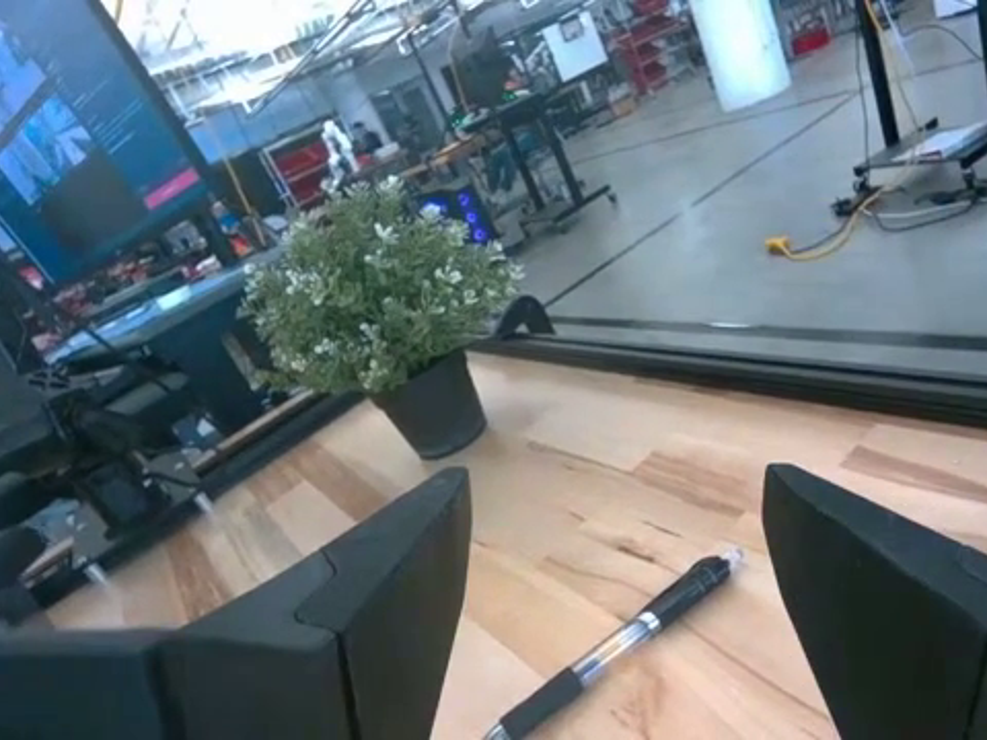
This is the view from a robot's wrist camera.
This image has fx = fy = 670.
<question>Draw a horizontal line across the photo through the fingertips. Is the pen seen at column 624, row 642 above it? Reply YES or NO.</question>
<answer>NO</answer>
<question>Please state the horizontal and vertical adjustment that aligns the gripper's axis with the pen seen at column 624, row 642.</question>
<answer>0.021m right and 0.161m down</answer>
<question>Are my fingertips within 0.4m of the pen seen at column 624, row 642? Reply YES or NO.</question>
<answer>YES</answer>
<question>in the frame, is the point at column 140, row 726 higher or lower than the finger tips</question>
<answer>lower</answer>
